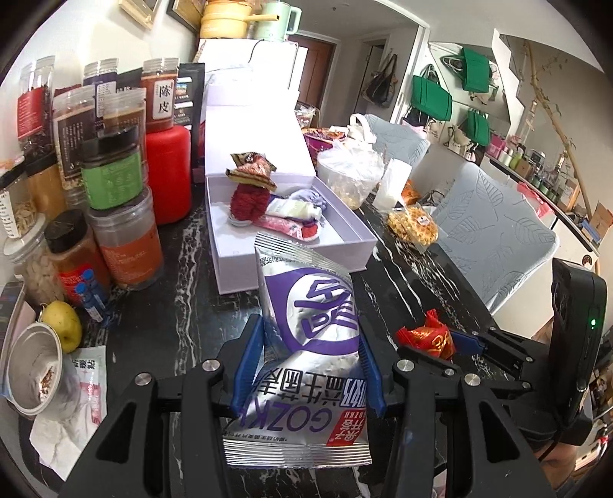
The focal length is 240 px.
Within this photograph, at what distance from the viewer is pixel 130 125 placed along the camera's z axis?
0.597ft

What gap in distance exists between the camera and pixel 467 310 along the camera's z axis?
1.119 ft

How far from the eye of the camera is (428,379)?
66 mm

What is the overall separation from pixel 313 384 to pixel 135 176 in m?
0.247

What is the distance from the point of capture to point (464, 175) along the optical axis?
632 millimetres

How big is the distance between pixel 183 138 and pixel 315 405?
366 mm

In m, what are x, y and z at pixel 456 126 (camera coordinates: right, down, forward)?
(1.618, -1.423, 1.831)

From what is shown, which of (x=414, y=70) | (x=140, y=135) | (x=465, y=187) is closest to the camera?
(x=140, y=135)

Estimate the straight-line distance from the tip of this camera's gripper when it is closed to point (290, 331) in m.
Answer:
0.035

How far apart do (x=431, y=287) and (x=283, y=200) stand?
1.025 ft

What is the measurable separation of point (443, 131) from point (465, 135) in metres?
0.283

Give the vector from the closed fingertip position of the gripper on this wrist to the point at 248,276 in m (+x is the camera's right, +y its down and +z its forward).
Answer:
(-0.067, -0.014, 0.143)

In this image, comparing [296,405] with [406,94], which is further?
[406,94]

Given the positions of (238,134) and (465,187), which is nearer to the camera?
(238,134)

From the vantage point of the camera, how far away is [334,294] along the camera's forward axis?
0.349ft

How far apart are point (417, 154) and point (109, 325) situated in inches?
35.38

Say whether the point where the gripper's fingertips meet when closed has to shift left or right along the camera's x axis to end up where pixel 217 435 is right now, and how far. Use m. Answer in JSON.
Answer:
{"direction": "left", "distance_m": 0.024}

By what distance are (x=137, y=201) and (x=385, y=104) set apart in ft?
7.769

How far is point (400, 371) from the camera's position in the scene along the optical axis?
0.238ft

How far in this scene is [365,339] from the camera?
0.097 metres

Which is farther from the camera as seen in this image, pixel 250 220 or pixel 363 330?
pixel 250 220

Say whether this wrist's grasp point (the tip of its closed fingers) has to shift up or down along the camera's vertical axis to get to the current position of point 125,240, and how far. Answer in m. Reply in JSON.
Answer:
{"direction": "up", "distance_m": 0.054}

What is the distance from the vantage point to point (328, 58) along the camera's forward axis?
281.7 cm

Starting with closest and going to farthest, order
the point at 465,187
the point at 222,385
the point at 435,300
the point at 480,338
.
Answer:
the point at 222,385 < the point at 480,338 < the point at 435,300 < the point at 465,187

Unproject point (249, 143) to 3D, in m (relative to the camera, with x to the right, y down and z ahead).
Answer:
(-0.114, -0.236, 0.431)

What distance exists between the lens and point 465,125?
1.757 metres

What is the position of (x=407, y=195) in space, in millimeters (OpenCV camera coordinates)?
(970, -602, 2019)
